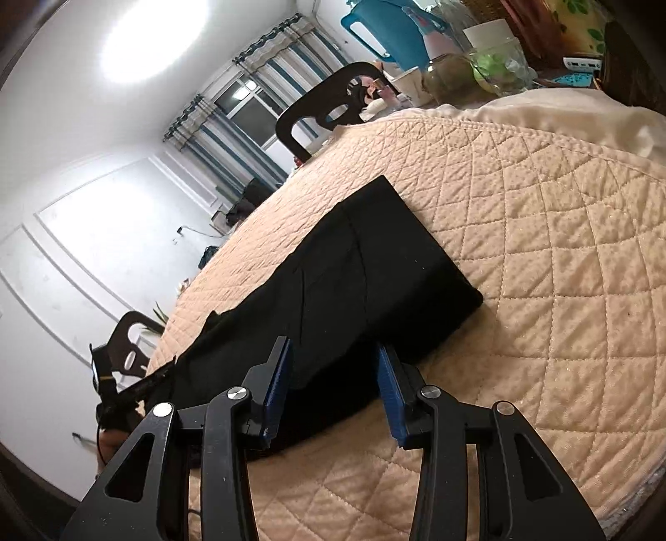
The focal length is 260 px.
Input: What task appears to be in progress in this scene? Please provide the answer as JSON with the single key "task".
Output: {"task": "handling or folding a black garment on a padded surface"}
Input: From this vantage point, how far off is the pants at 374,271 (centimeters)?
Output: 14.7 centimeters
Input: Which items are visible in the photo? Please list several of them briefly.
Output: Black cloth, quilted cover, gripper jaws, chairs, curtains, window, blue pitcher
Input: the depth at the spot at 170,246 (centimeters)?
Output: 235.1 centimeters
Input: Which is closer to the camera if you compare the spot at 228,227 and the spot at 520,190?
Output: the spot at 520,190
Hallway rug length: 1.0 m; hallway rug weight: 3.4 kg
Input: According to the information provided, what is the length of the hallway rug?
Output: The length of the hallway rug is 1.0 m.
Input: Of the two, the spot at 529,157 and the spot at 296,184, which one is farther back?
Output: the spot at 296,184
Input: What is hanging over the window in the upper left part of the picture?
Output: Striped curtains
